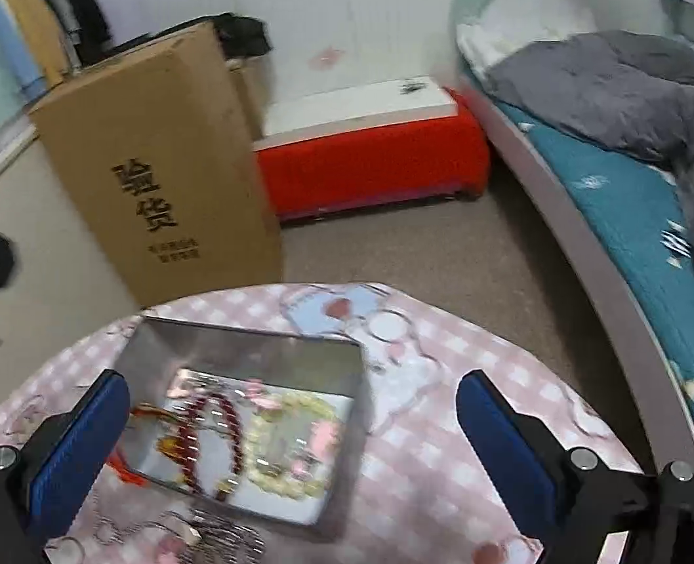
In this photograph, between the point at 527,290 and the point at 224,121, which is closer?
the point at 224,121

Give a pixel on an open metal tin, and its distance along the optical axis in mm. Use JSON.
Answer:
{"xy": [253, 357], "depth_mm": 232}

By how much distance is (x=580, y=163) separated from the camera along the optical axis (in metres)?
0.84

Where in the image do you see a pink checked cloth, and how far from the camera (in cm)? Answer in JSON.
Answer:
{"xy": [391, 554], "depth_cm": 17.9}

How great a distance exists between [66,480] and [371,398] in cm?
17.6

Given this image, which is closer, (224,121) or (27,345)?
(27,345)

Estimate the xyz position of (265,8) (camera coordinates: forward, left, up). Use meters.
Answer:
(1.184, 0.262, 0.973)

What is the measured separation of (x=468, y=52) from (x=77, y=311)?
4.912ft

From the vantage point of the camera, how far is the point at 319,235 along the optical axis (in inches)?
57.56

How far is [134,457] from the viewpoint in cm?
22.2

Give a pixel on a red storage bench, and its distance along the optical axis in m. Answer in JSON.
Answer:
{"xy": [372, 160], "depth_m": 1.288}

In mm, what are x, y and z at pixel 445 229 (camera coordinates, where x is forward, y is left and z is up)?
(1386, -349, 181)

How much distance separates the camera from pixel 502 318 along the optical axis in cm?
110.3

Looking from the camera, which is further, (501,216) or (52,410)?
(501,216)

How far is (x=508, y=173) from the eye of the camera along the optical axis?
150.6 cm

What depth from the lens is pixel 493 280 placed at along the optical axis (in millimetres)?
1198

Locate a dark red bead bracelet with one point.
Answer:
(221,435)

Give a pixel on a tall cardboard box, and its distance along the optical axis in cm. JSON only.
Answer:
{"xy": [161, 160], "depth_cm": 84.0}

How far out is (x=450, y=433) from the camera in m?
0.22

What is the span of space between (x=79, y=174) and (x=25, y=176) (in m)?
0.15

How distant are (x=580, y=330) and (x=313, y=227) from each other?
990 millimetres

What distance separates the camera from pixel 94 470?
7.7 centimetres

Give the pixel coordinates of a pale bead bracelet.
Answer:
(285,450)
